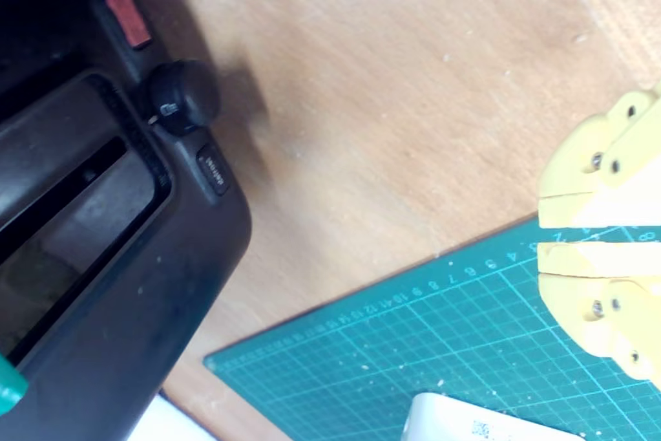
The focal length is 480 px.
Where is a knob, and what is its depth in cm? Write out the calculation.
Location: (185, 101)
Opposite edges: (152, 105), (217, 88)
Apparent span = √((217 - 152)² + (105 - 88)²) = 67 px
True span ≈ 3.5 cm
Depth = focal length · true span / apparent span = 480 · 3.5 / 67 = 25.1 cm
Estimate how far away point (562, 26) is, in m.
0.208
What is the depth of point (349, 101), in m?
0.268
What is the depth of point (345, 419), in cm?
49.2
